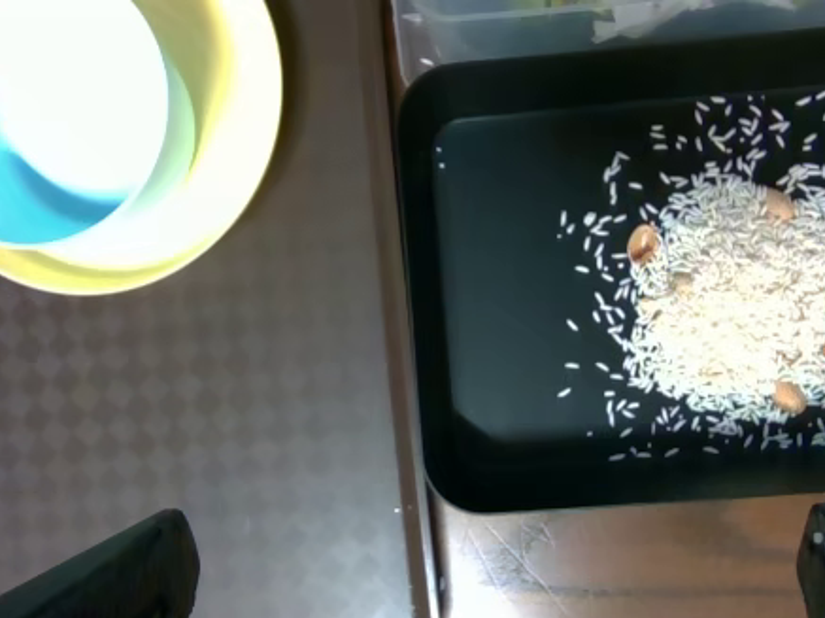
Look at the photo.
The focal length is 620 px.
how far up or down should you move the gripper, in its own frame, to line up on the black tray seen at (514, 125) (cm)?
You'd move 4.2 centimetres up.
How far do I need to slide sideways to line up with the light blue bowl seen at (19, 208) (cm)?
Looks like 22.1 centimetres left.
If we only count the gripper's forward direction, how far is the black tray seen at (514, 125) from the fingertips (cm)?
23.1 centimetres along the approach axis.
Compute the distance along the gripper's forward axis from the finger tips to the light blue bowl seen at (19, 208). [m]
Approximately 0.213 metres.
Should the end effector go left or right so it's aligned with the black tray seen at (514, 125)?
right
